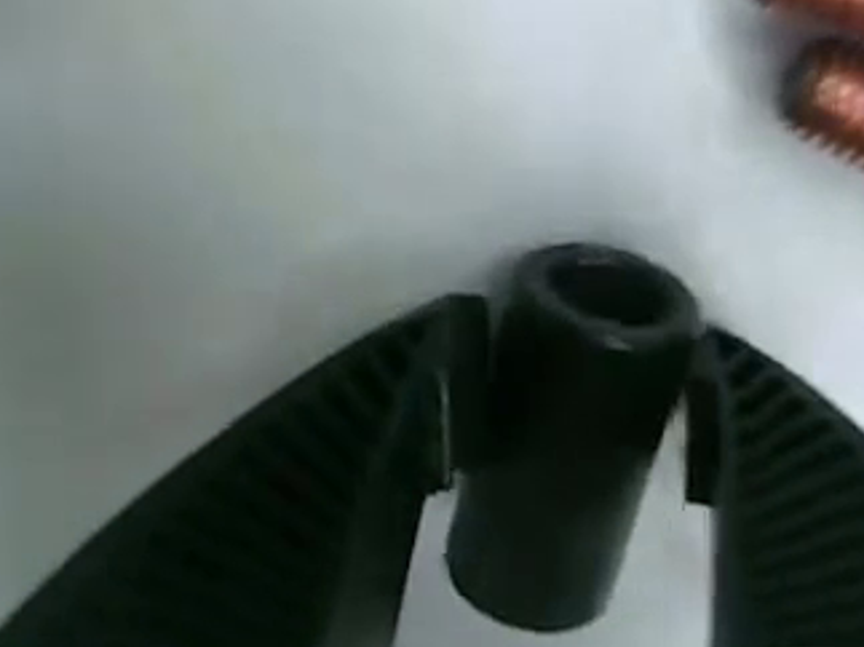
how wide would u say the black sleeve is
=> Roughly 1.8cm.
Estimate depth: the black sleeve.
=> Roughly 11.3cm.
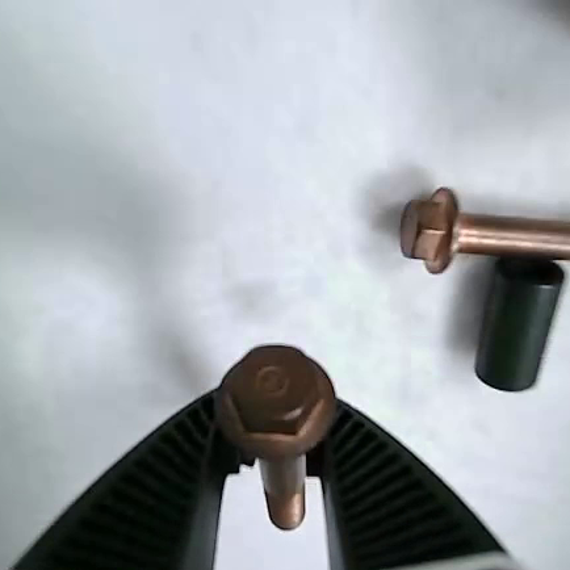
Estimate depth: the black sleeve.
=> Roughly 15.4cm.
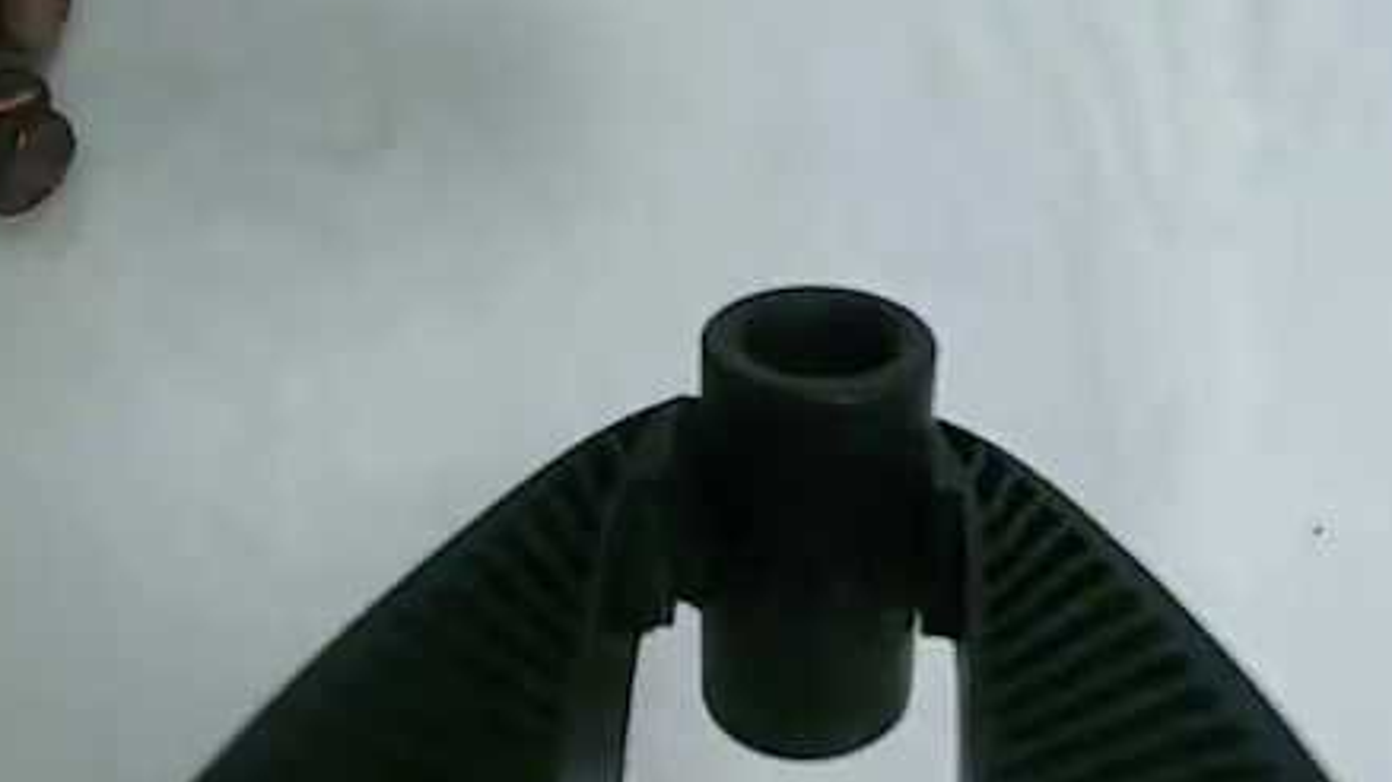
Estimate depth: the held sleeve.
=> Roughly 12.0cm.
